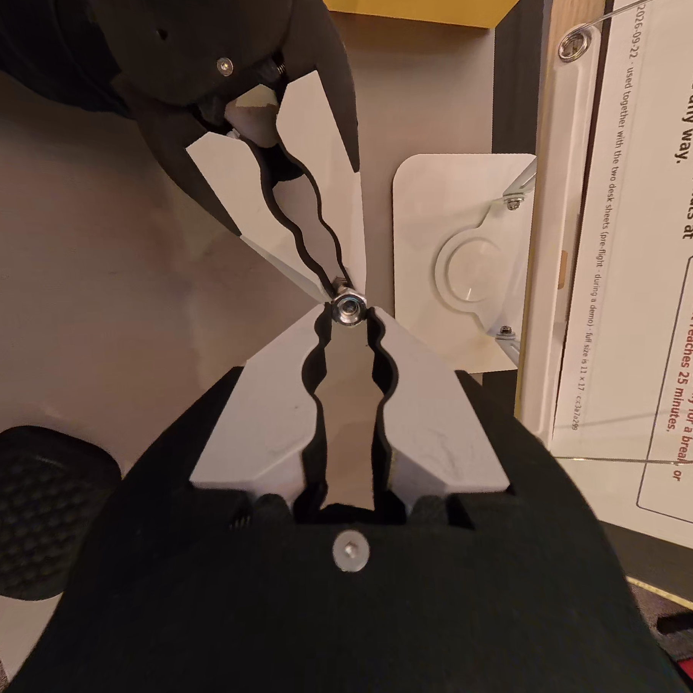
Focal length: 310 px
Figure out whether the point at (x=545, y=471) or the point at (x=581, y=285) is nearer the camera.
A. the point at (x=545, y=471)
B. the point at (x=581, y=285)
A. the point at (x=545, y=471)

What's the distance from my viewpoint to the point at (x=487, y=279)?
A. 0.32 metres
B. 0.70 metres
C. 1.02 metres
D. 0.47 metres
A. 0.32 metres

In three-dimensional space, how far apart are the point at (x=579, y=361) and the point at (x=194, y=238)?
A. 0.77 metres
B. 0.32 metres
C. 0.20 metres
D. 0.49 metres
B. 0.32 metres

